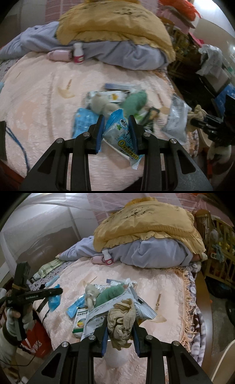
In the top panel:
The point at (x=103, y=89) and the blue snack wrapper at (x=122, y=135) are 0.262 m apart.
From the viewpoint of this photo, the blue snack wrapper at (x=122, y=135) is 0.096 m away.
The Euclidean distance from the point at (x=90, y=51) to the point at (x=100, y=75) measures 0.145 m.
Checking the point at (x=103, y=89) against the point at (x=90, y=51), the one with less depth is the point at (x=103, y=89).
Looking at the point at (x=129, y=72) and the point at (x=82, y=109), the camera sits closer to the point at (x=82, y=109).
Relative to the camera, the point at (x=70, y=144) sits at a depth of 0.065 m.
